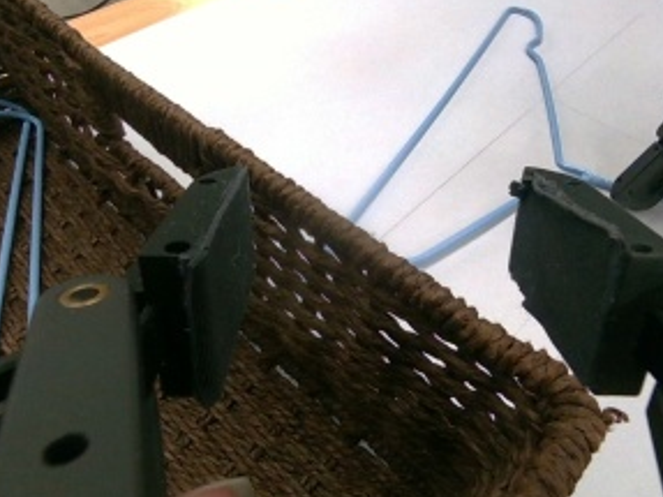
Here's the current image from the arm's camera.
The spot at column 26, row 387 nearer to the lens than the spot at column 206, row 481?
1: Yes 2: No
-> 1
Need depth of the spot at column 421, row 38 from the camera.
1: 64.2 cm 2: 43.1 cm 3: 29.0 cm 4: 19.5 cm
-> 2
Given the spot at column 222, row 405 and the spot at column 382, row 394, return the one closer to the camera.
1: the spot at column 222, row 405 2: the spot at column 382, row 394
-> 2
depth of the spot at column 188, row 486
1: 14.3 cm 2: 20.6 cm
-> 2
